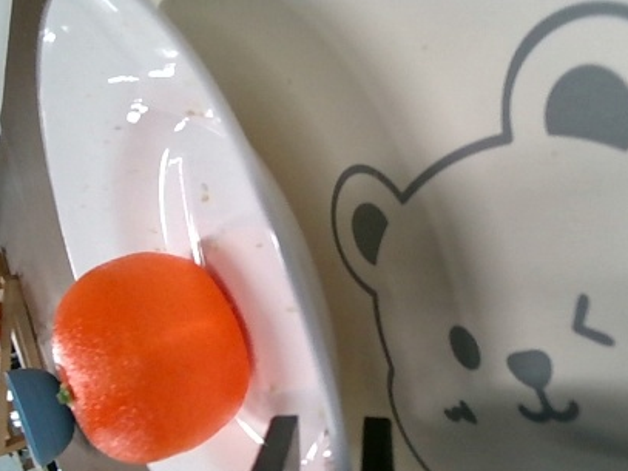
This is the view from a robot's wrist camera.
> Suppose a sheet of paper hides the photo's right half. Would most of the plate near column 156, row 169 be hidden?
no
> Sorting detections by x descending, would the plate near column 156, row 169 come before or after an object sitting exactly at the image centre?
after
